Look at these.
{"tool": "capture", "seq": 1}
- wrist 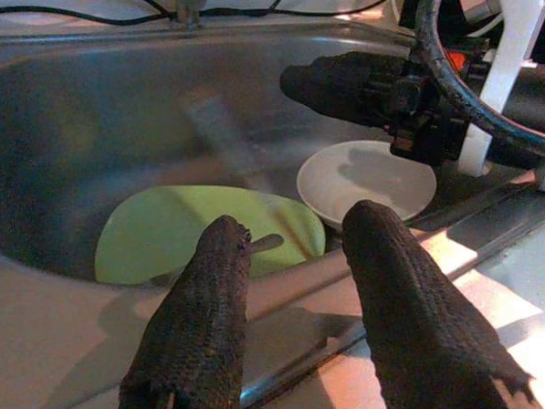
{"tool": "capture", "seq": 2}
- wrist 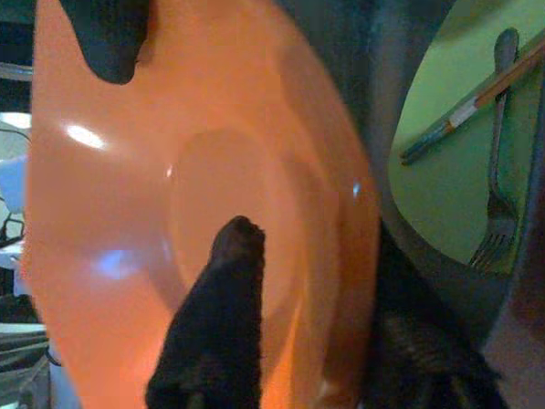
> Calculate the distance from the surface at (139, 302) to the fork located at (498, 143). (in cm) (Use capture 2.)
28.5
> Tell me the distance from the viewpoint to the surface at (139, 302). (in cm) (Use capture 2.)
21.0
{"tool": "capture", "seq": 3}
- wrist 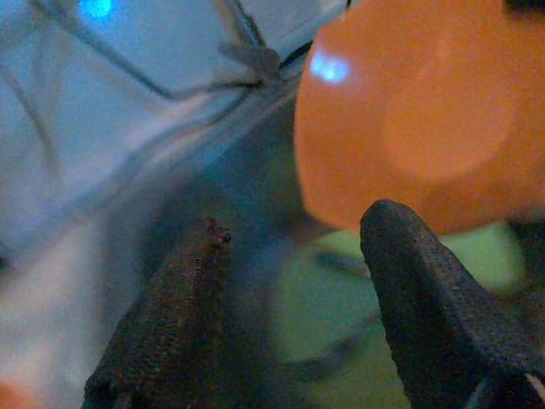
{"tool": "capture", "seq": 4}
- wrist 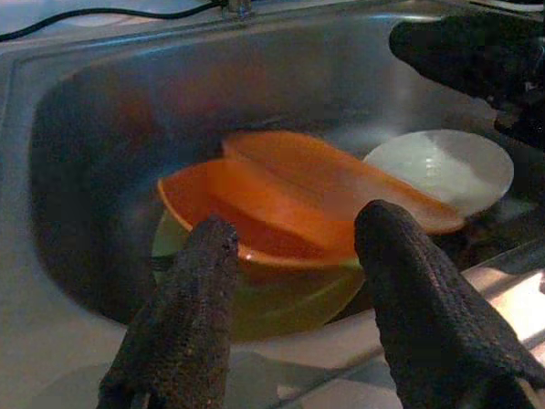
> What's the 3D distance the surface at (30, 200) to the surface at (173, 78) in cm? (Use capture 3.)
23.1
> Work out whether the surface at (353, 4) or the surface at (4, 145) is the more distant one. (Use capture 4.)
surface at (353, 4)
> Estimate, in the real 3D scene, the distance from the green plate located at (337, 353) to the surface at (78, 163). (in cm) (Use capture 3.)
37.3
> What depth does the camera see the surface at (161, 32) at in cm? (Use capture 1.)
41.4
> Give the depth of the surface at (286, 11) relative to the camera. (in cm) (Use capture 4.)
43.9
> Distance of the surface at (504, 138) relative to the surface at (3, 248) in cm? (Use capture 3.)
52.8
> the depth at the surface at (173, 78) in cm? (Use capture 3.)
45.7
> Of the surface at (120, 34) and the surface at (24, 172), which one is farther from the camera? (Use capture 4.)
surface at (120, 34)
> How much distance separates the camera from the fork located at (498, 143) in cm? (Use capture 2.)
28.5
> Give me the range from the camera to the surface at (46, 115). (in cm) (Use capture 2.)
18.6
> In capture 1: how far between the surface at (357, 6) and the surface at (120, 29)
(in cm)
40.4
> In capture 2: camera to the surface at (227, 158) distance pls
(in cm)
15.7
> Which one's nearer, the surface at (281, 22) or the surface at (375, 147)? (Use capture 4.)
surface at (281, 22)
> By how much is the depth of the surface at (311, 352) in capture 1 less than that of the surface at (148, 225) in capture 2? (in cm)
10.2
